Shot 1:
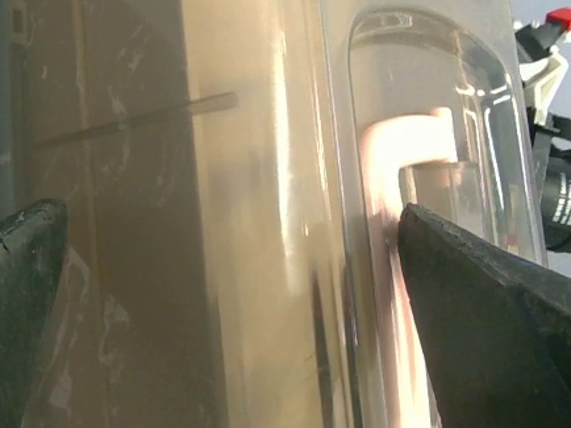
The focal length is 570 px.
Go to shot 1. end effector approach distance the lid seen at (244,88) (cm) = 0.8
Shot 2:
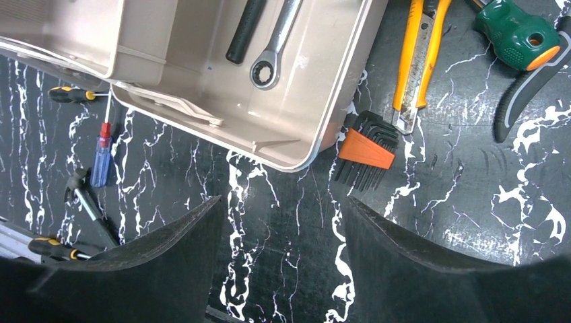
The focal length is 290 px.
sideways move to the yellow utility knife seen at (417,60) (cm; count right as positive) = 12.6
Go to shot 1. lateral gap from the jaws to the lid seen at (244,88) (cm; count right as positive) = 0.4
